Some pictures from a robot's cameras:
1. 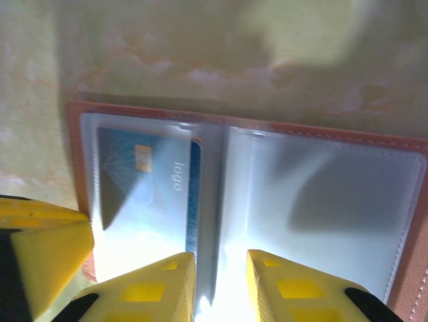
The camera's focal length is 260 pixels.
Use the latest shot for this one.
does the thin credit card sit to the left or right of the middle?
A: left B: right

A

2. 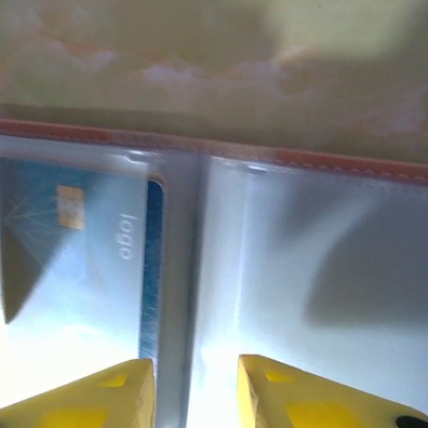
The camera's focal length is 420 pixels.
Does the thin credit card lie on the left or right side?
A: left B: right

A

